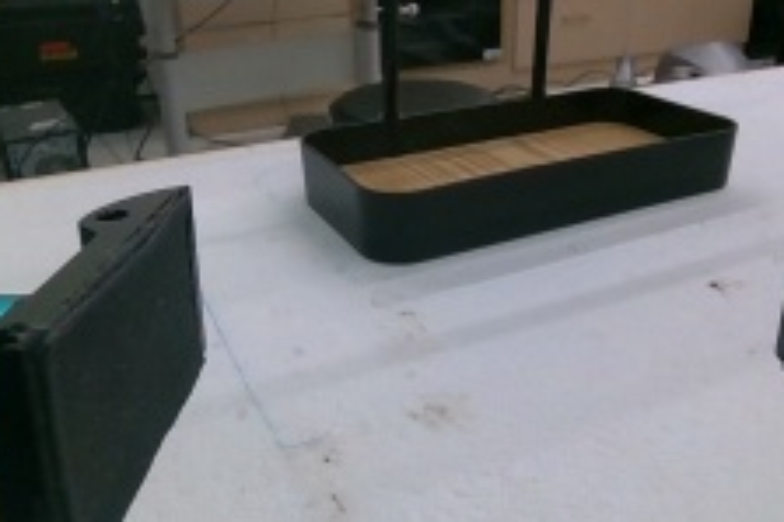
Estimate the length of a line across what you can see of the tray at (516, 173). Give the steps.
True size ≈ 20.0 cm
Opposite edges: (310, 201), (733, 139)
Size in the image = √((733 − 310)² + (201 − 139)²) = 428 px
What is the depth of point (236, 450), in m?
0.201
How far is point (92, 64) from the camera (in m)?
2.543
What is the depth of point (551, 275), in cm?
29.0
